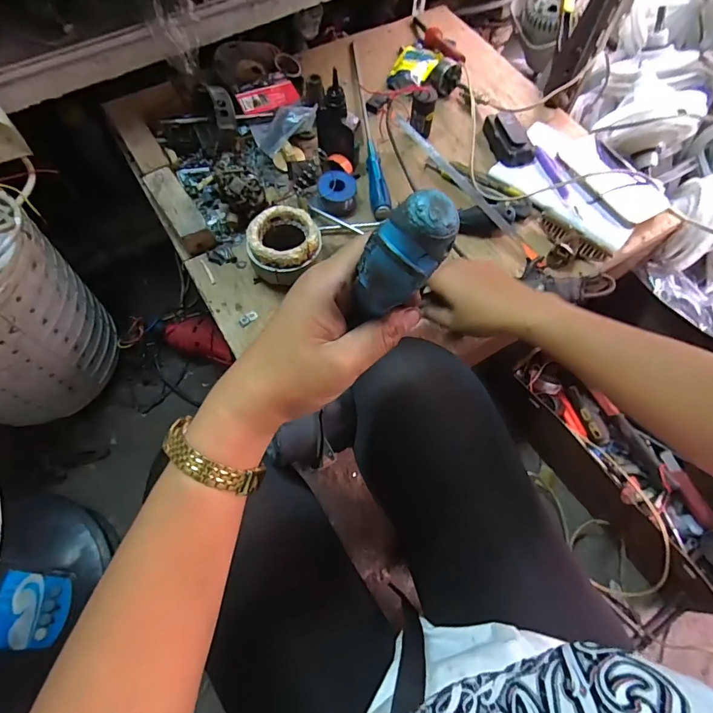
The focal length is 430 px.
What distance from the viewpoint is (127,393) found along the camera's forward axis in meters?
0.84

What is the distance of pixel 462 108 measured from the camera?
69.7 cm

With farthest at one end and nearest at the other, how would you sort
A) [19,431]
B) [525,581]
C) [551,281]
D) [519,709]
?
[19,431]
[551,281]
[525,581]
[519,709]

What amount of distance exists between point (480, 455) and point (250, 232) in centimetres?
36.1

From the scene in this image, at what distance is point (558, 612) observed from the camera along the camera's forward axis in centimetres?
38.2

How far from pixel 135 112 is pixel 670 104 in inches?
31.04

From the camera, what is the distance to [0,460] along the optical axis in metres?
0.68

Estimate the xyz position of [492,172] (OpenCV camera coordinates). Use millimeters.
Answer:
(199, -268, 624)

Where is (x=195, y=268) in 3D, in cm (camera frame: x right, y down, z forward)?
(-21.2, -11.6, 56.3)

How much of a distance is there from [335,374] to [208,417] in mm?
71

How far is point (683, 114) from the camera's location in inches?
24.96

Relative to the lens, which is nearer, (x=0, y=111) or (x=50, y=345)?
(x=0, y=111)

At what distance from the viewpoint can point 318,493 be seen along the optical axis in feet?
2.56

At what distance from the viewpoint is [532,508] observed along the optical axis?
0.41 m

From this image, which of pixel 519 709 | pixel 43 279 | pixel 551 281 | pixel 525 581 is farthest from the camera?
pixel 43 279

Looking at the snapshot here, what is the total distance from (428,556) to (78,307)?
64.2 centimetres

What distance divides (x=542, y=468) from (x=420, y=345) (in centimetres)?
54.3

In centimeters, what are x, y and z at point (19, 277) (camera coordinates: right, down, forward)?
(-42.9, -10.1, 54.5)

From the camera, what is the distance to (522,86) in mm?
714

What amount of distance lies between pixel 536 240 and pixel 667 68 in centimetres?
41.3

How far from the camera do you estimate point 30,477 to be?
2.336 ft

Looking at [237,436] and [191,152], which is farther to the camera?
[191,152]
